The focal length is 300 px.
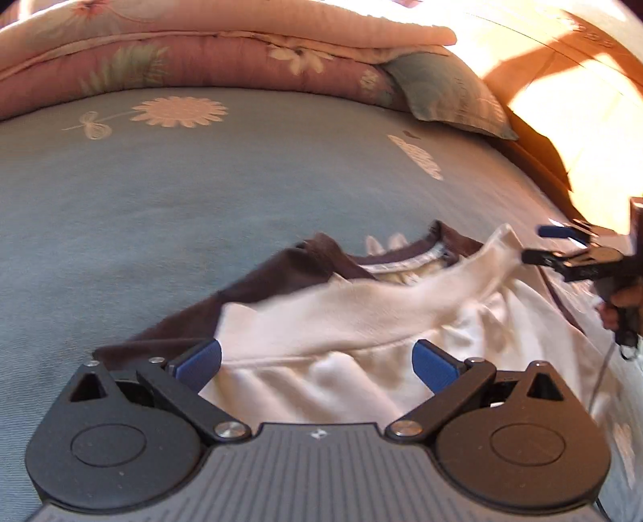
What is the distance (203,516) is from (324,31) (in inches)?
28.12

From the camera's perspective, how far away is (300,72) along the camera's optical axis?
52.0 cm

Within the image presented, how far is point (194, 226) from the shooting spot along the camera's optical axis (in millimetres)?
227

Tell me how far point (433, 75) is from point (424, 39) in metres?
0.135

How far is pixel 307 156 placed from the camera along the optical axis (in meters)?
0.355

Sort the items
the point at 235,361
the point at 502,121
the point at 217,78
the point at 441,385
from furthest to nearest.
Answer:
the point at 502,121 → the point at 217,78 → the point at 235,361 → the point at 441,385

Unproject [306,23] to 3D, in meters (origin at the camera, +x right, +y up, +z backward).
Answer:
(-0.023, 0.509, -0.457)

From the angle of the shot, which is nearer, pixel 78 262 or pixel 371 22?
pixel 78 262

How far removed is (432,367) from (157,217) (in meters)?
0.228

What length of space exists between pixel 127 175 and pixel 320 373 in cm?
26.0

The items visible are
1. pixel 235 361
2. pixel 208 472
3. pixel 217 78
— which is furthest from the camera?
pixel 217 78

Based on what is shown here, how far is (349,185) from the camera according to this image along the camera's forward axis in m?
0.334

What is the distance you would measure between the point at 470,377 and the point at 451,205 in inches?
14.13

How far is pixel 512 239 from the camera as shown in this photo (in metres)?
0.290

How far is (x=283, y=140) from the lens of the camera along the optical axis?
37.1 cm

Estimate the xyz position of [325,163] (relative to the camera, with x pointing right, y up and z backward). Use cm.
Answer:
(0.9, 13.4, -35.6)

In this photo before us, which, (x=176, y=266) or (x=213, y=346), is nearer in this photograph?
(x=213, y=346)

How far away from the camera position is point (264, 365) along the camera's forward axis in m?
0.149

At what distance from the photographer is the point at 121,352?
13.6 cm

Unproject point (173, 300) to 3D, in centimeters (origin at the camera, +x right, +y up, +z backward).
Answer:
(-9.5, -1.9, -18.0)

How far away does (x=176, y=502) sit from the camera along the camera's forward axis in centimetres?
3.7

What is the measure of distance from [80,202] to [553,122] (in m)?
1.063

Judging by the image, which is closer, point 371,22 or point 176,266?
point 176,266
